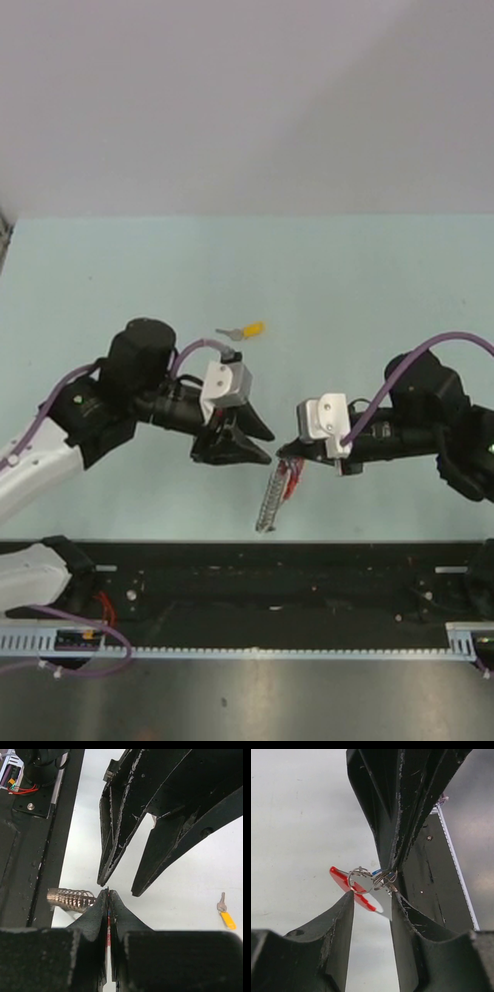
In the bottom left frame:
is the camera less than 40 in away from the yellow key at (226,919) Yes
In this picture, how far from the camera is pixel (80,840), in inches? Around 16.8 in
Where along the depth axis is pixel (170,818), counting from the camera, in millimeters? Around 163 mm
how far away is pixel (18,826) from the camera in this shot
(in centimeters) Around 39.0 cm
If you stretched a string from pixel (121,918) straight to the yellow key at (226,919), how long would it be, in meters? Around 0.460 m
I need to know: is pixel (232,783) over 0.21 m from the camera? No
